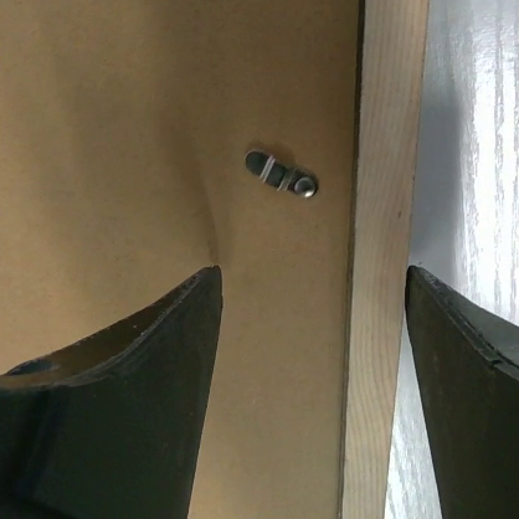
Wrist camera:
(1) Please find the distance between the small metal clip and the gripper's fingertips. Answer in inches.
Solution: Close to 1.2 inches.
